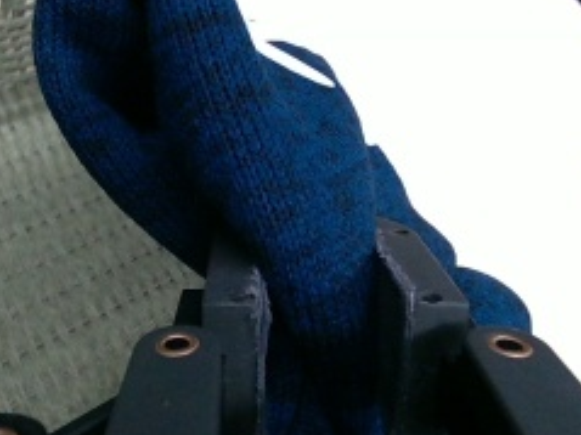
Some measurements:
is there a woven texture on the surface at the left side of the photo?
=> yes, the greyish surface on the left looks woven.
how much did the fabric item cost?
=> can't tell from the photo
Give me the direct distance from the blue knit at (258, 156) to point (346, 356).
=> 37 millimeters.
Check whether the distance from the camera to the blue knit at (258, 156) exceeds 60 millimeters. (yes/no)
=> Yes.
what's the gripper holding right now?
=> a dark blue knit fabric item
